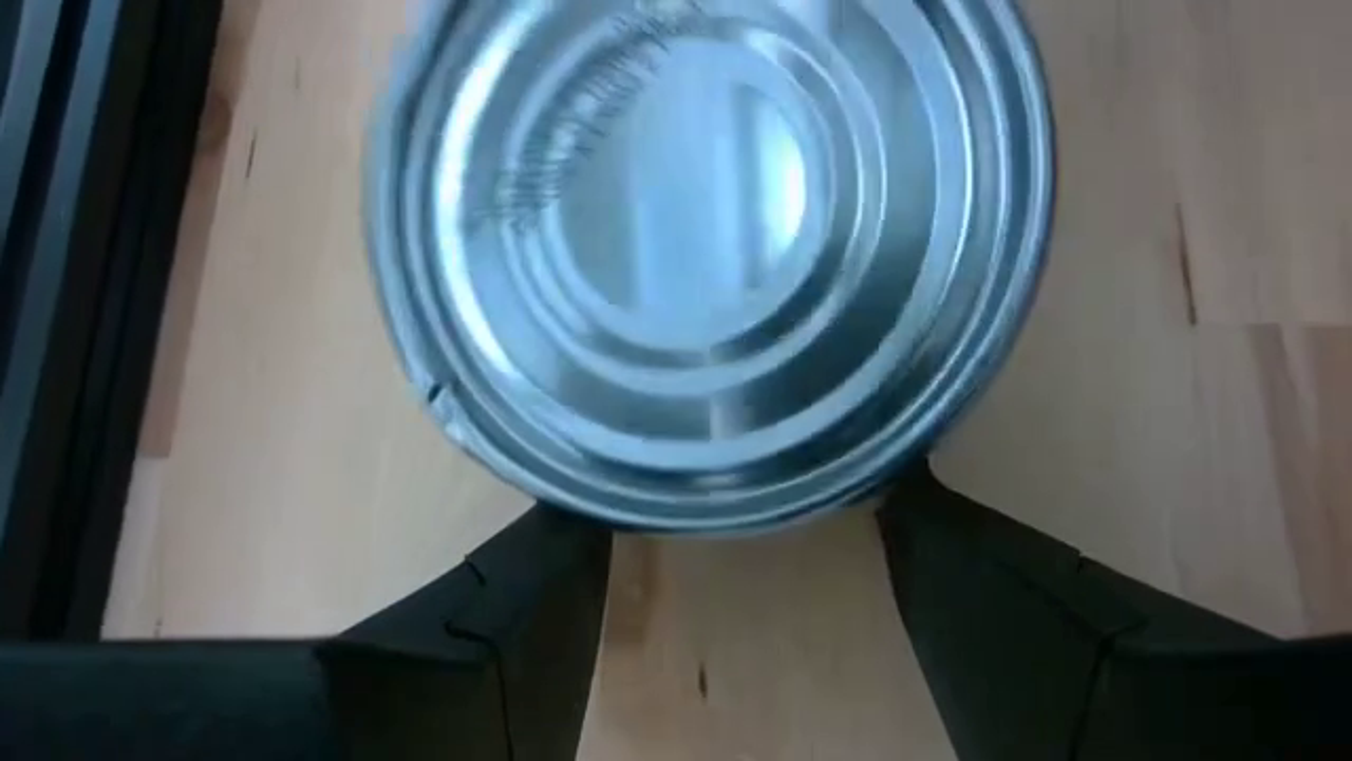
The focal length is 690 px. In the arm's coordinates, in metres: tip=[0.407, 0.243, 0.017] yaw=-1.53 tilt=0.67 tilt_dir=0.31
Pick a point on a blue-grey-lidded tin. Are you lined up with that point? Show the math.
Blue-grey-lidded tin: pixel (710, 191)
Spot straight below the gripper: (746, 506)
Gap right in the picture ≈ 0.003 m
Gap up in the picture ≈ 0.029 m
Picture right, in the arm's axes = (cos(yaw), sin(yaw)) = (cos(-1.53), sin(-1.53)) = (0.041, -0.999)
Picture up, in the arm's axes = (-sin(yaw), cos(yaw)) = (0.999, 0.041)
Move = gap right × picture right + gap up × picture up = 0.003 × (0.041, -0.999) + 0.029 × (0.999, 0.041) = (0.029, -0.002) m
Goal = tip + move = (0.407, 0.243) + (0.029, -0.002) = (0.436, 0.241) m
Distance to move = √(0.029² + (-0.002)²) = 0.029 m
Lined up (within 0.02 m)? 0.029 ≥ 0.02, so no
